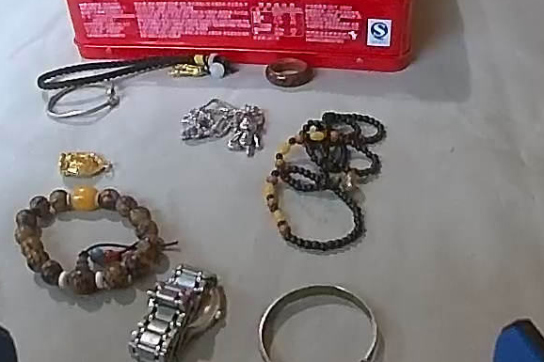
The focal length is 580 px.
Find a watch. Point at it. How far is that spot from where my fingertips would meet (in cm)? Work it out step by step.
Where the fingertips would meet: at (261, 328), depth ~ 12.9 cm
Watch: at (180, 315), depth ~ 23.0 cm
Ahead = object depth - fingertip depth = 23.0 - 12.9 = 10.1 cm
Right of the fingertips ~ -3.2 cm
Down from the fingertips ~ 2.3 cm
Straight-line distance = sqrt(ahead**2 + right**2 + down**2) = sqrt(10.1**2 + (-3.2)**2 + 2.3**2) = 10.8 cm
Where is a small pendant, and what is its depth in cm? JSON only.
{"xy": [86, 165], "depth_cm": 31.7}
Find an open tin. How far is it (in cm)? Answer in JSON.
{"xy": [246, 23], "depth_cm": 37.3}
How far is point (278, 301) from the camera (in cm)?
24.4
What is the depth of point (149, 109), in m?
0.360
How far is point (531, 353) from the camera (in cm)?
9.2
